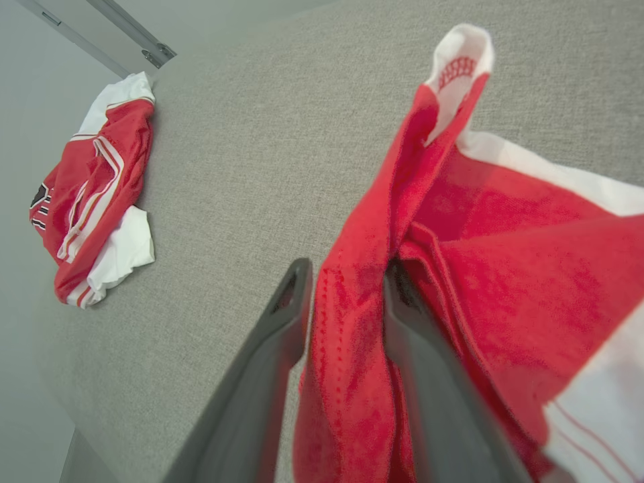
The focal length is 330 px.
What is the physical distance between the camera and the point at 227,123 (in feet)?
1.00

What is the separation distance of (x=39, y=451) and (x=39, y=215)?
0.56 meters

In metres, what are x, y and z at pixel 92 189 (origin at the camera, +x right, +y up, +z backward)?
(-0.237, 0.054, -0.345)

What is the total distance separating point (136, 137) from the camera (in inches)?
14.02

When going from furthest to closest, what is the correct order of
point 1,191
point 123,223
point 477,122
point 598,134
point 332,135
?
point 1,191 > point 123,223 > point 332,135 > point 477,122 > point 598,134

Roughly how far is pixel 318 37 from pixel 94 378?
36.7 cm

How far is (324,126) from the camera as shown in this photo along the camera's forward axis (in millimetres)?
239

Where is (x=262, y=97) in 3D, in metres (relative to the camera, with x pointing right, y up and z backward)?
(-0.052, 0.127, -0.293)

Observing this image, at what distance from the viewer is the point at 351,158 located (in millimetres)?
215

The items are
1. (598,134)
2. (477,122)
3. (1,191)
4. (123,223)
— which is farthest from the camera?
(1,191)

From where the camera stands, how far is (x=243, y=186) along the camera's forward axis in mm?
261

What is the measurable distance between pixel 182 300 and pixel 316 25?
0.27 metres

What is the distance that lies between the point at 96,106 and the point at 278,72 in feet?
0.98

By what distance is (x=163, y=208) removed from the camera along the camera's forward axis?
0.31 m

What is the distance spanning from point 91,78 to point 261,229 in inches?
30.15

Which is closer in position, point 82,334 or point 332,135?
point 332,135

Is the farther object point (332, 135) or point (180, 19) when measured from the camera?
point (180, 19)

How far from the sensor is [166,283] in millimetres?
274

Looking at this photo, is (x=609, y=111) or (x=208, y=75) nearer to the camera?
(x=609, y=111)

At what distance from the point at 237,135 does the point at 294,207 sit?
110mm

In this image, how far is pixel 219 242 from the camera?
255 mm

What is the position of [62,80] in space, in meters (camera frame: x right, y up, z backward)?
(-0.545, 0.339, -0.687)

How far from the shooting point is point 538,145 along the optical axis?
0.16 m
